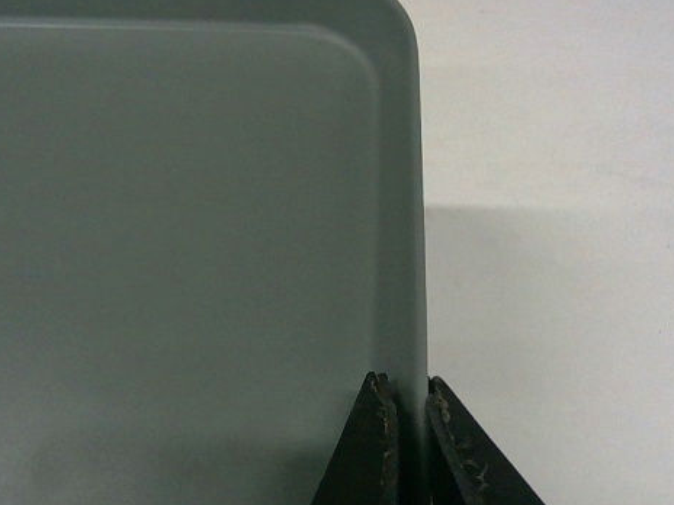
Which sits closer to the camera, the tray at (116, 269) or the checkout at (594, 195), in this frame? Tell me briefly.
The tray, I think.
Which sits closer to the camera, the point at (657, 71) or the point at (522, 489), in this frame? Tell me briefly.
The point at (522, 489), I think.
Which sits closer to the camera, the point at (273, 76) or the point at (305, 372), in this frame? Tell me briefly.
The point at (305, 372), I think.
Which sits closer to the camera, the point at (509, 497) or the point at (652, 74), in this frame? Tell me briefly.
The point at (509, 497), I think.
